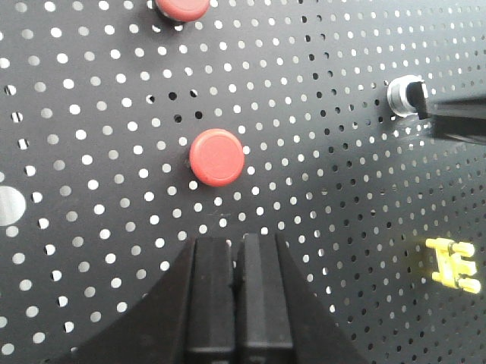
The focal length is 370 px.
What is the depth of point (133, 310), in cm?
7.5
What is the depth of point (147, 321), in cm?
7.1
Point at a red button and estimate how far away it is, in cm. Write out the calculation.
Pixel: (216, 157)
Edges: (217, 129), (217, 186)
Size in the image = 186 - 129 = 57 px
True size: about 3.8 cm
Distance = focal length * true size / size in the image = 370 * 3.8 / 57 = 24.7 cm
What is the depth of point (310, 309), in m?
0.080
